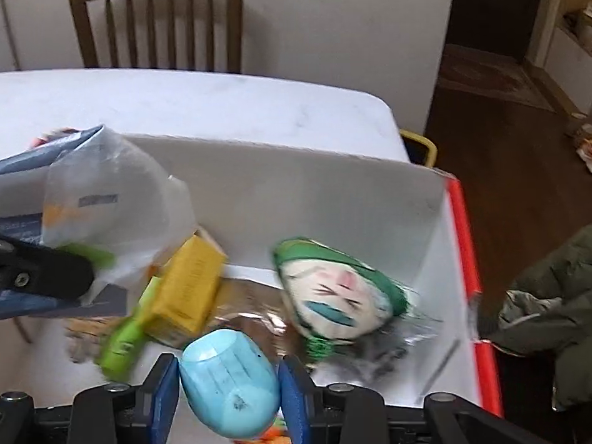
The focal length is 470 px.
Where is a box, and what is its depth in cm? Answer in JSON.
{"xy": [439, 237], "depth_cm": 28.0}
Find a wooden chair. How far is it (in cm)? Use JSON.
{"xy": [158, 19], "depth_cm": 110.6}
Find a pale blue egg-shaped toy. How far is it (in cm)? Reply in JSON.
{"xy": [230, 388], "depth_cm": 13.2}
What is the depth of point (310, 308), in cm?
24.1
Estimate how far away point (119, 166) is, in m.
0.159
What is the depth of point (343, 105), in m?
0.527
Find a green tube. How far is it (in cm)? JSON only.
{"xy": [124, 344], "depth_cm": 29.5}
